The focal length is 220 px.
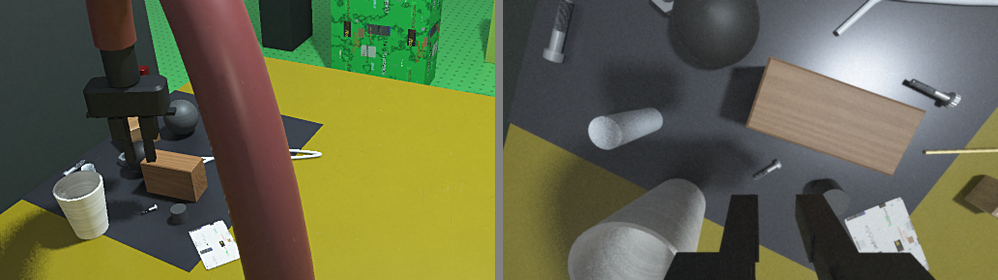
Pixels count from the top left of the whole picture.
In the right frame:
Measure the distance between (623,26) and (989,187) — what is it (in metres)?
0.327

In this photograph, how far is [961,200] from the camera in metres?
0.199

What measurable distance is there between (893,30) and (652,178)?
0.236m

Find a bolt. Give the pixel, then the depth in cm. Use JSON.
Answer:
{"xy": [769, 170], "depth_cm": 19.4}

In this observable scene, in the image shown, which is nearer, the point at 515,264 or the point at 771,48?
the point at 771,48

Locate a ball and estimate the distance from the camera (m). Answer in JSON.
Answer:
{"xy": [716, 29], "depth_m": 0.124}

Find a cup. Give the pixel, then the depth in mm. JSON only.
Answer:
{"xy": [637, 249], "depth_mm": 177}

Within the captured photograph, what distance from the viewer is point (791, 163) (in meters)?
0.198

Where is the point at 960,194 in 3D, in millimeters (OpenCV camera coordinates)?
(187, 48, 198)

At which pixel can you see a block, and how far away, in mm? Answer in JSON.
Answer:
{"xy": [833, 117], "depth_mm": 126}

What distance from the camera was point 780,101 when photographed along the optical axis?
125mm

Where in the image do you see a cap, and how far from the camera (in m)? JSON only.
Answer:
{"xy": [833, 194], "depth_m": 0.179}

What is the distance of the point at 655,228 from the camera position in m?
0.124

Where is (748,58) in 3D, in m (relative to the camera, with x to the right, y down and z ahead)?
(-0.001, -0.065, 0.179)

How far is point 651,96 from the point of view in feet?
0.621

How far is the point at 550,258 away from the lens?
0.771 ft

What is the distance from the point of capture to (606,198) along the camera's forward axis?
215 millimetres

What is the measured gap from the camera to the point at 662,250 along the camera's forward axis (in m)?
0.186

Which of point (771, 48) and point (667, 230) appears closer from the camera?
point (667, 230)

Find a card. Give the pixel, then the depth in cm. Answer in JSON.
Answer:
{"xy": [885, 230], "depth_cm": 20.8}

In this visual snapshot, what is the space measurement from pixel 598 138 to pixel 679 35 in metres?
0.081

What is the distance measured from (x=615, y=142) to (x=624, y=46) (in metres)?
0.091

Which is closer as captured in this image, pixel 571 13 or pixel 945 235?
pixel 571 13
